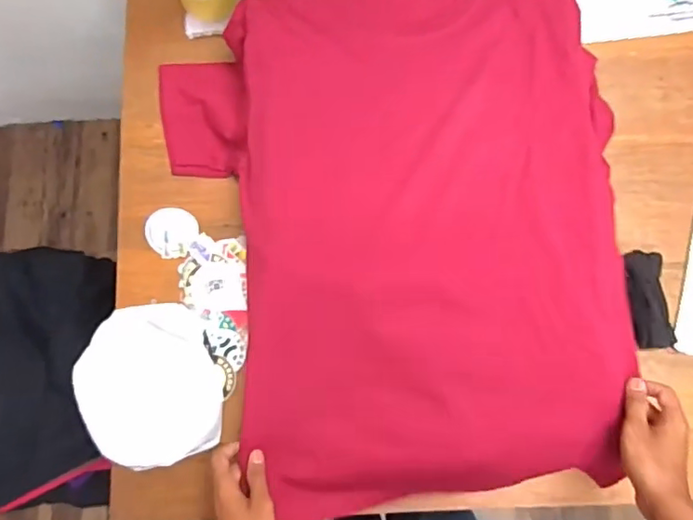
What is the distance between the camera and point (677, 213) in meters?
0.766

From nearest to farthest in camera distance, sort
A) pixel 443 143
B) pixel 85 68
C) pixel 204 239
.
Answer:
pixel 443 143 < pixel 204 239 < pixel 85 68

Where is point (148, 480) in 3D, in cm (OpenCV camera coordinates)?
(-25.3, 28.1, 68.1)

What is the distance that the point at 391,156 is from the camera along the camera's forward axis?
2.181 feet

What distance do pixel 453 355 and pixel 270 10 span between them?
1.599 ft

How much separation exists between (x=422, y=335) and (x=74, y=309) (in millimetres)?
629

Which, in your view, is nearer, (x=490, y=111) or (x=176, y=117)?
(x=490, y=111)

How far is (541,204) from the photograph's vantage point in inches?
25.34

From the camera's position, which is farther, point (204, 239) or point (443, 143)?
point (204, 239)

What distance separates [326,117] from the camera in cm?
66.4

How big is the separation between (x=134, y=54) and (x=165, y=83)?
0.064 m

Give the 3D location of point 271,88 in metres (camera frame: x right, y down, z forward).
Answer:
(-0.093, -0.209, 0.666)

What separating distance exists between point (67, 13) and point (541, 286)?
1.730m

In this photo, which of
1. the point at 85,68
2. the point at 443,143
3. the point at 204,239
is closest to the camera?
the point at 443,143

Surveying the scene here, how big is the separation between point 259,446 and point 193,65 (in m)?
0.536

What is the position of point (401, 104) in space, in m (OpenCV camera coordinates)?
(0.066, -0.188, 0.666)

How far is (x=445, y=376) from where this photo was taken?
0.671 meters

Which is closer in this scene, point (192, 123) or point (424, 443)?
point (424, 443)

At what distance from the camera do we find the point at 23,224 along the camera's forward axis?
1535mm

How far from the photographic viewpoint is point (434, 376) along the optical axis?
2.202 feet

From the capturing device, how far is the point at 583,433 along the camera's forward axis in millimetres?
634

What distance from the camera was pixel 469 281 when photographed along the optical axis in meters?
0.664

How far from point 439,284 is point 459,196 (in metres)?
0.108
